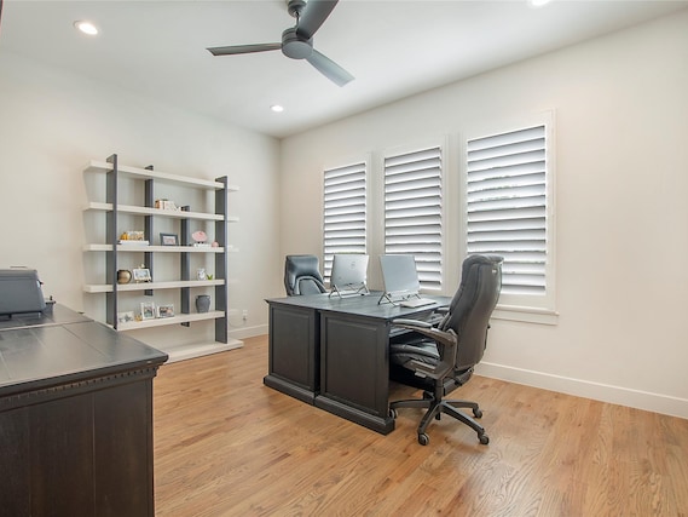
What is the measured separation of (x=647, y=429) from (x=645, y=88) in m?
2.52

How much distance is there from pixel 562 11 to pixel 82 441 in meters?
3.77

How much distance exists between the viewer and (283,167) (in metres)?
5.53

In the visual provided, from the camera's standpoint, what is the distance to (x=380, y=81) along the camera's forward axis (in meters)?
3.72

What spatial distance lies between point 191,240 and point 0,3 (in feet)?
12.2

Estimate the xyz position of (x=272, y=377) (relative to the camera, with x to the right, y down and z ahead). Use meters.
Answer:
(-0.66, 1.09, 3.21)

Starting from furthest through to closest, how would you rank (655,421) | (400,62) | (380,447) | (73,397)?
(400,62) > (655,421) > (380,447) > (73,397)

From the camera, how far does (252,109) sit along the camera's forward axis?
14.5 feet

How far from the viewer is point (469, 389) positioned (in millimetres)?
3260

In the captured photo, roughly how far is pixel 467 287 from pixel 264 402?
73.4 inches

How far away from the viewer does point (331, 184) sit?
4.85m

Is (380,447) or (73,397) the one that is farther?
(380,447)

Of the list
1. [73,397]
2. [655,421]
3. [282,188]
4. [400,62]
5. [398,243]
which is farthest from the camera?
[282,188]

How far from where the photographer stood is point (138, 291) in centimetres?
393

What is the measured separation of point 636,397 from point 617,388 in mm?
126

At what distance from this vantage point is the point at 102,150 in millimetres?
3682

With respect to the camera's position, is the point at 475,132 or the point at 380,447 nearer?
the point at 380,447

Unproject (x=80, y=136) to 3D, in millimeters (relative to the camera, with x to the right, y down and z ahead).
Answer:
(-2743, -1268, 3525)

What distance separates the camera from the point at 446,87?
3.83 meters

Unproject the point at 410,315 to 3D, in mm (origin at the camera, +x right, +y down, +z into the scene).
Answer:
(483, 418, 2616)

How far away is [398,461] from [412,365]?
0.59m

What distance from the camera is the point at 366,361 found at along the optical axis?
2530 mm
